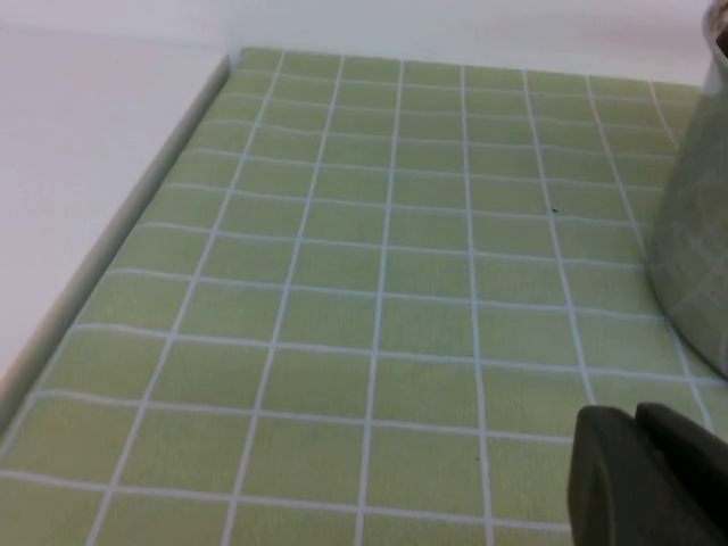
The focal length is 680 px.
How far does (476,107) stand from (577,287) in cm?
19.3

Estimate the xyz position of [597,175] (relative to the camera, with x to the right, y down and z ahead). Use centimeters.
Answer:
(15.2, -6.8, 44.2)

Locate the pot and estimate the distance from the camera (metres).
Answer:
(700, 251), 0.302 metres

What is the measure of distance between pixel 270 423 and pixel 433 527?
3.12 inches

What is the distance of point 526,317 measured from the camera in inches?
13.55

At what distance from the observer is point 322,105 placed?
1.634ft

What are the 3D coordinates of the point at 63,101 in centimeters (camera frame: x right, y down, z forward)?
(-21.0, -12.8, 49.0)

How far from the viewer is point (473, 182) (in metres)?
0.431

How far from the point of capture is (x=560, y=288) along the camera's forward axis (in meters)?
0.362

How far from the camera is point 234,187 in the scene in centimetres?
41.8

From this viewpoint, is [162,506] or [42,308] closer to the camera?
[162,506]

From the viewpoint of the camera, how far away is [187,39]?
568 millimetres

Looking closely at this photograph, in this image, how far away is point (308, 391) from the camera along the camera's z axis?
302 mm

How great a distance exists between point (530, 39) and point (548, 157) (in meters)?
0.132

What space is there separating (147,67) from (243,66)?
2.97 inches

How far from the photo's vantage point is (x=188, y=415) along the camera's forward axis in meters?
0.289

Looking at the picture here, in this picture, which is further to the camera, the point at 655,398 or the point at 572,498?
the point at 655,398
